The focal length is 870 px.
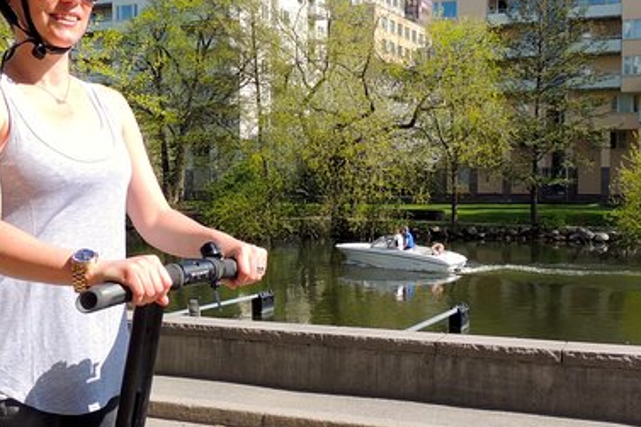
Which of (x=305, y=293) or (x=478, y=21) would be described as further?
(x=478, y=21)

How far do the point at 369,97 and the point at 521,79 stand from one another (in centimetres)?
1762

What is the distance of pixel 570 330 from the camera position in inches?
753

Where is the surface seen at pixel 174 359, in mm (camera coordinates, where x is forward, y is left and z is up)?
(7805, 1326, -1326)

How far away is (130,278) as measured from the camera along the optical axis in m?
1.66

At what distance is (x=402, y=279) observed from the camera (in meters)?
28.8

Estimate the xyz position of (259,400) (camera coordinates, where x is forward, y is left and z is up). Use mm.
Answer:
(6849, 486, -1484)

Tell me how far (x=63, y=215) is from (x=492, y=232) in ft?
150

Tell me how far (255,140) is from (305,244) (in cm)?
555

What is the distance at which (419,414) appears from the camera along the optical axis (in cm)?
648

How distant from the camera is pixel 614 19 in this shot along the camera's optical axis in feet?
219

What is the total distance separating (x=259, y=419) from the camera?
6385 millimetres

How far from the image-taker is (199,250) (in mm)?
2141

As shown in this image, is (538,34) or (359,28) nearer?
(359,28)

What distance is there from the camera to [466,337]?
6948 millimetres

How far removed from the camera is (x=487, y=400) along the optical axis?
6.66m

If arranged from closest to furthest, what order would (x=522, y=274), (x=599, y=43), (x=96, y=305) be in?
(x=96, y=305) < (x=522, y=274) < (x=599, y=43)

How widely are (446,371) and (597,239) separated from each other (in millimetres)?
38024

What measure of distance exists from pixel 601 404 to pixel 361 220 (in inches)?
1277

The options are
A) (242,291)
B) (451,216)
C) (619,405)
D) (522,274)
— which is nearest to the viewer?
(619,405)

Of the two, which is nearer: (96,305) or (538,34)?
(96,305)

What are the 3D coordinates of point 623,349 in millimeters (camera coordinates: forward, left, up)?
(6398, -2210, -995)

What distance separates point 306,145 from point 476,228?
12990 millimetres
